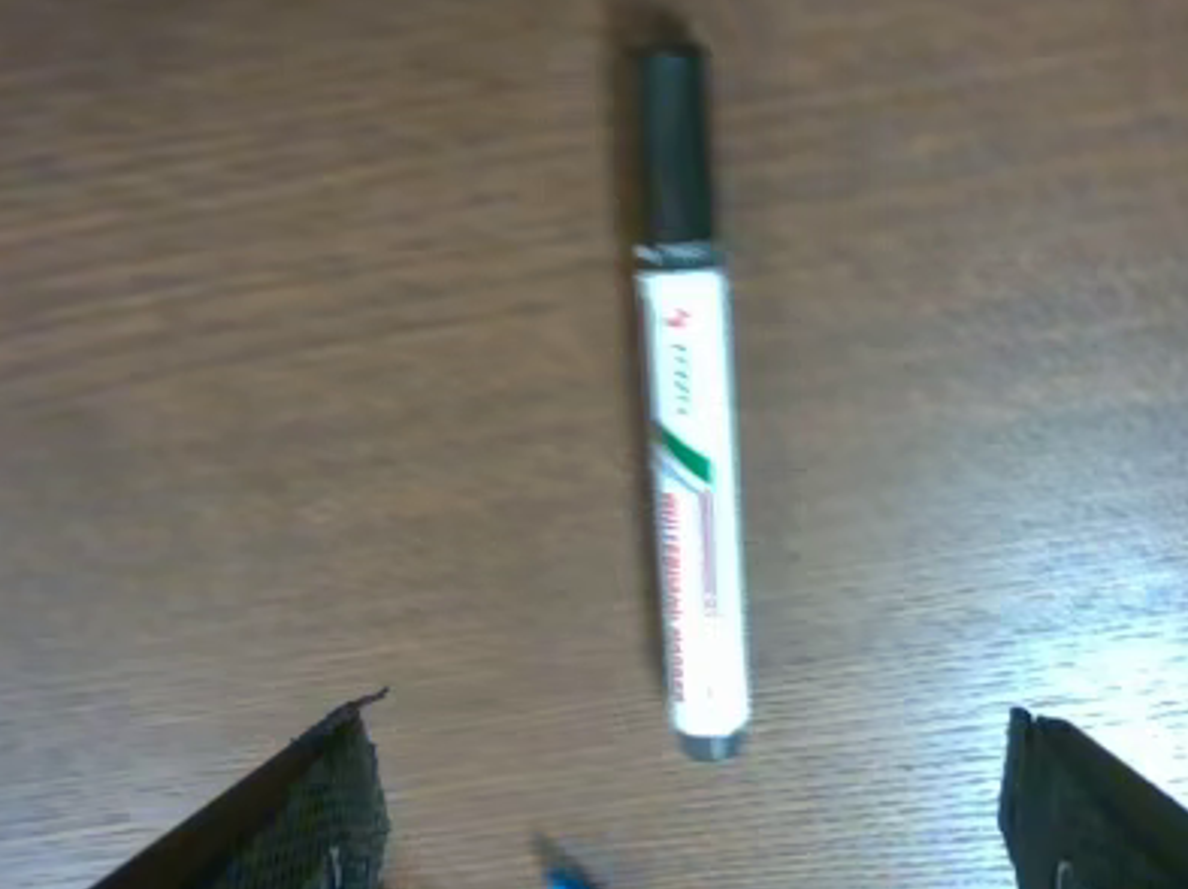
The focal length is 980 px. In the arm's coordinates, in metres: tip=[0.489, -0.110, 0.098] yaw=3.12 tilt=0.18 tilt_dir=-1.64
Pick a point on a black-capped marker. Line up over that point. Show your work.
Black-capped marker: pixel (687, 409)
Where the gripper would land: (699, 474)
Gap right in the image ≈ -0.002 m
Gap up in the image ≈ 0.013 m
Image right, in the arm's axes = (cos(yaw), sin(yaw)) = (cos(3.12), sin(3.12)) = (-1.000, 0.022)
Image up, in the arm's axes = (-sin(yaw), cos(yaw)) = (-0.022, -1.000)
Move = gap right × image right + gap up × image up = -0.002 × (-1.000, 0.022) + 0.013 × (-0.022, -1.000) = (0.002, -0.013) m
New position = tip + move = (0.489, -0.110) + (0.002, -0.013) = (0.491, -0.123) m
Length of the move = √(0.002² + (-0.013)²) = 0.013 m
Lined up to begin with (within 0.02 m)? 0.013 < 0.02, so yes
